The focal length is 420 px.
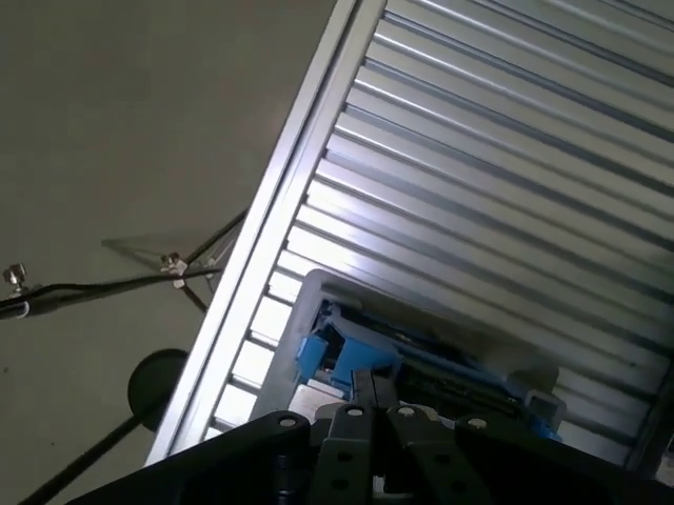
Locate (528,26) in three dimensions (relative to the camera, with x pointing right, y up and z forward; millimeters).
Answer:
(153, 185, 328)

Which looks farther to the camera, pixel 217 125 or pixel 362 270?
pixel 217 125

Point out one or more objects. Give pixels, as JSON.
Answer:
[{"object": "disk", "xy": [421, 352]}]

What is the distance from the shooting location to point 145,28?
1.136 meters

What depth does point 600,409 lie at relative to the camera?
1.103ft

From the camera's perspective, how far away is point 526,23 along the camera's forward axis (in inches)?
12.93

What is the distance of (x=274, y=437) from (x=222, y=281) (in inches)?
10.05

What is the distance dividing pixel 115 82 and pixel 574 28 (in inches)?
46.34

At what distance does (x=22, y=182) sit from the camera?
114.5cm

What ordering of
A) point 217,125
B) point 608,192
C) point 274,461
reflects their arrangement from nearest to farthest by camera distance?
point 274,461, point 608,192, point 217,125

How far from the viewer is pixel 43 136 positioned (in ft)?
3.755

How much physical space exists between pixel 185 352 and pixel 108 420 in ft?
0.969

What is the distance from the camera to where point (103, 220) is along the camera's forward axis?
113.9 centimetres

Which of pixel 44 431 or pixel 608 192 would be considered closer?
pixel 608 192

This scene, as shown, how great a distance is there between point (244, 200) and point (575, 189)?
91.6cm

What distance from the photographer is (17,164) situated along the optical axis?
114.6cm

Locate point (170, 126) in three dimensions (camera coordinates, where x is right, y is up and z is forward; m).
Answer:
(-0.454, 0.360, 1.132)

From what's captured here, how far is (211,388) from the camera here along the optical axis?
1.107 feet
